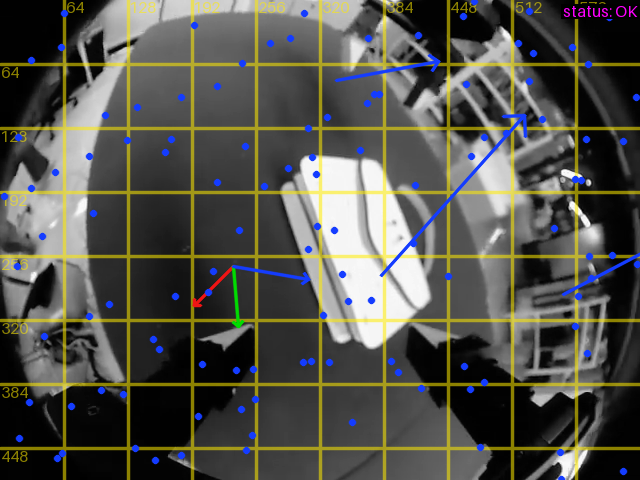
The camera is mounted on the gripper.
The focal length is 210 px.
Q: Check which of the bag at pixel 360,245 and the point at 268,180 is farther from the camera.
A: the point at 268,180
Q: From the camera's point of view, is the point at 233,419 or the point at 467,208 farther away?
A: the point at 467,208
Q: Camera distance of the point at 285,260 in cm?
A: roughly 23.0 centimetres
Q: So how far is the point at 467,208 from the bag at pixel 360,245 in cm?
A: roughly 171.2 centimetres
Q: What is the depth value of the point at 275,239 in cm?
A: roughly 23.0 centimetres
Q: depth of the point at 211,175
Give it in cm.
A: roughly 21.0 centimetres
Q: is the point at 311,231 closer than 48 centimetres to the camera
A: yes
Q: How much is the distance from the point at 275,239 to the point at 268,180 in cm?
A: roughly 7.5 centimetres
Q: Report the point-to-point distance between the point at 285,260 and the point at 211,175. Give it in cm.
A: roughly 13.4 centimetres
